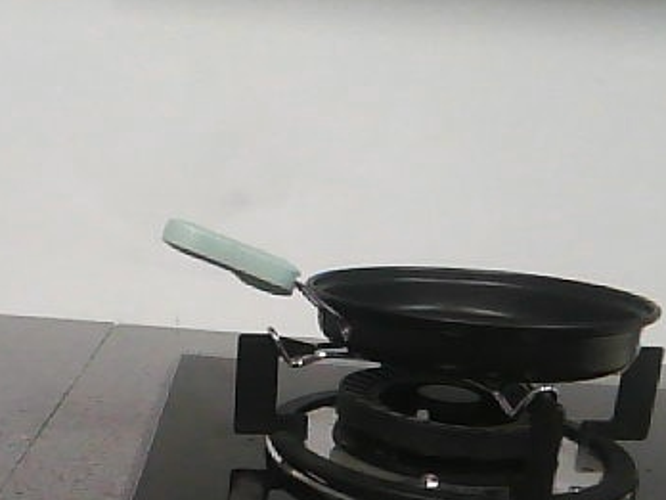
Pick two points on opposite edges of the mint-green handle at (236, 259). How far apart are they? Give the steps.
Actual size ~ 6.0 cm
Opposite edges: (162, 230), (297, 284)
Size in the image = sqrt((297 - 162)**2 + (284 - 230)**2) = 145 px
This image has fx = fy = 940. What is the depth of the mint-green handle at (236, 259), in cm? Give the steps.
Distance from the camera = focal length * actual size / size in the image = 940 * 6.0 / 145 = 38.9 cm
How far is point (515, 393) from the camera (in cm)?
41.0
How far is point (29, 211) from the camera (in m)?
0.732
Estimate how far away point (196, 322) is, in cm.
75.6
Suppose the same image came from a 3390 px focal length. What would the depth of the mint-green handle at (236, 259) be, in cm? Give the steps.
Distance from the camera = focal length * actual size / size in the image = 3390 * 6.0 / 145 = 140.3 cm
